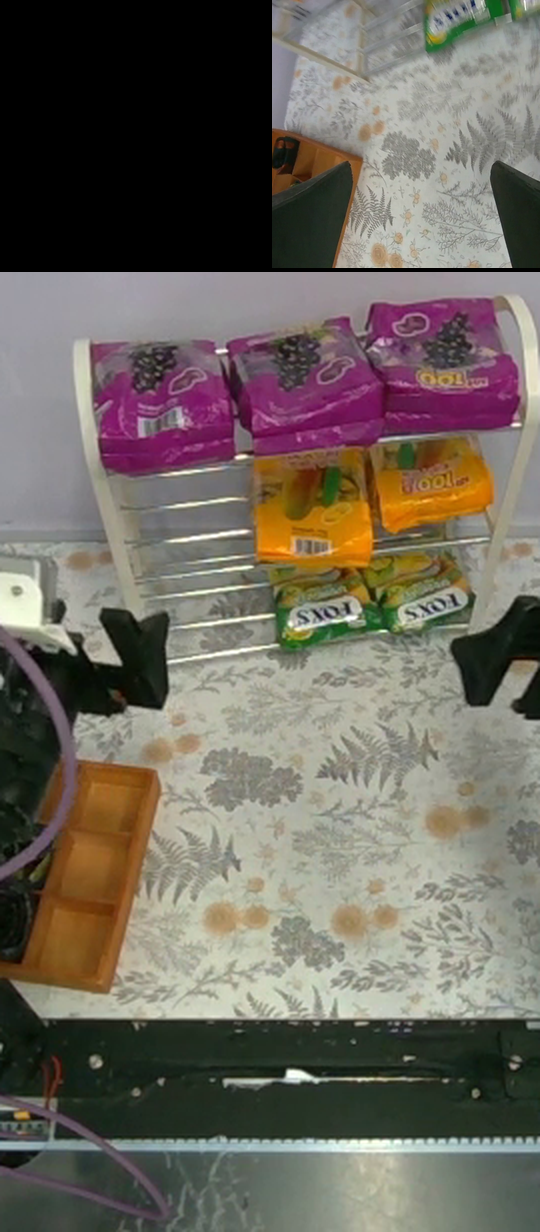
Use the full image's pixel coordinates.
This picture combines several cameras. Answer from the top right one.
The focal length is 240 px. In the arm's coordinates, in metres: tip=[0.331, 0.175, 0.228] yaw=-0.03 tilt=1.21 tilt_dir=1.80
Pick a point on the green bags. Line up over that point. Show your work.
Green bags: pixel (456, 19)
Spot straight below the gripper: (514, 184)
Gap right in the picture ≈ -0.048 m
Gap up in the picture ≈ 0.247 m
Picture right, in the arm's axes = (cos(yaw), sin(yaw)) = (cos(-0.03), sin(-0.03)) = (1.000, -0.030)
Picture up, in the arm's axes = (-sin(yaw), cos(yaw)) = (0.030, 1.000)
Move = gap right × picture right + gap up × picture up = -0.048 × (1.000, -0.030) + 0.247 × (0.030, 1.000) = (-0.041, 0.248) m
Target = tip + move = (0.331, 0.175) + (-0.041, 0.248) = (0.290, 0.423) m
Length of the move = √((-0.041)² + 0.248²) = 0.251 m
Lined up before the move (within 0.02 m)? 0.251 ≥ 0.02, so no
